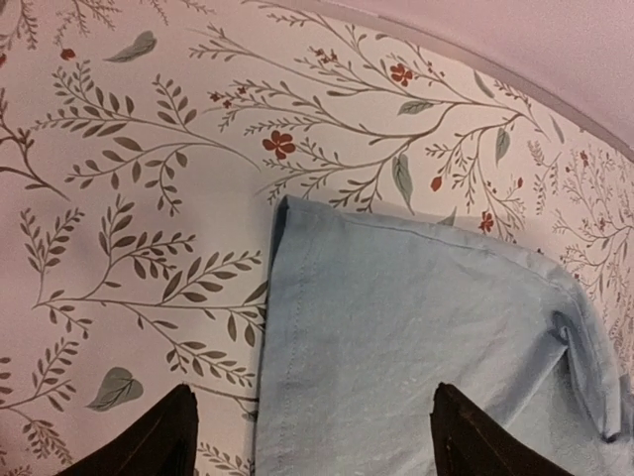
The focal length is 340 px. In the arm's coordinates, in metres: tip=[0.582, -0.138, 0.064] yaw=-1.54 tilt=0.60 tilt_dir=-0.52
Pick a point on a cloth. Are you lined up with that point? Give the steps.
Cloth: pixel (370, 324)
Where the gripper would land if lowered straight down: (270, 349)
Offset right in the image ≈ 0.054 m
Offset up in the image ≈ 0.008 m
Image right, in the arm's axes = (cos(yaw), sin(yaw)) = (cos(-1.54), sin(-1.54)) = (0.031, -1.000)
Image up, in the arm's axes = (-sin(yaw), cos(yaw)) = (1.000, 0.031)
Move = offset right · image right + offset up · image up = 0.054 · (0.031, -1.000) + 0.008 · (1.000, 0.031) = (0.010, -0.054) m
Goal = tip + move = (0.582, -0.138) + (0.010, -0.054) = (0.592, -0.192) m
Distance to move = √(0.010² + (-0.054)²) = 0.055 m
Lined up (within 0.02 m)? 0.055 ≥ 0.02, so no
